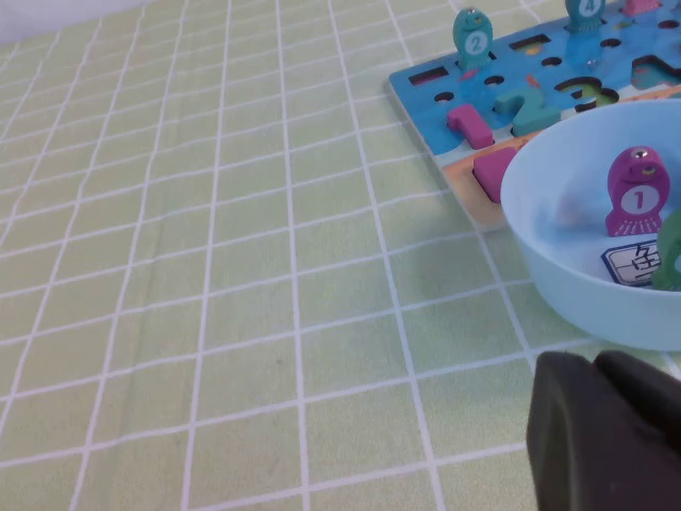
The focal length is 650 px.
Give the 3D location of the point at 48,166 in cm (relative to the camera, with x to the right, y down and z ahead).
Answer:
(-23.7, -7.7, 52.5)

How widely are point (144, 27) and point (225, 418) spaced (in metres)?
0.575

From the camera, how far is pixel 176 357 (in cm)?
33.0

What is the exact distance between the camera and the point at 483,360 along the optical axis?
0.912 feet

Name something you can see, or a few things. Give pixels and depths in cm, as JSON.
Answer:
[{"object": "light blue bowl", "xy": [553, 266], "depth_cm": 25.5}]

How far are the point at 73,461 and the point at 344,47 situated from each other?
1.289 feet

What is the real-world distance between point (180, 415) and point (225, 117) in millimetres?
279

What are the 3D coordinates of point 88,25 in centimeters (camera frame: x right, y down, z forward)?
(-30.8, -28.8, 79.3)

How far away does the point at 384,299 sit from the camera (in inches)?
12.53

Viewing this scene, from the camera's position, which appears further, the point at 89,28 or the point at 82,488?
the point at 89,28

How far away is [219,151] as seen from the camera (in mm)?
474

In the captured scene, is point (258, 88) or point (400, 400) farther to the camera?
point (258, 88)

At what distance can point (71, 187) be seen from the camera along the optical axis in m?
0.488

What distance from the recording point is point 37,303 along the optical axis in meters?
0.393

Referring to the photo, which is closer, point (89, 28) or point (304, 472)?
point (304, 472)

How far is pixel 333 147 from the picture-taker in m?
0.437

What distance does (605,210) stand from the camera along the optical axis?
31.9cm

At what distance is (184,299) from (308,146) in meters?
0.147
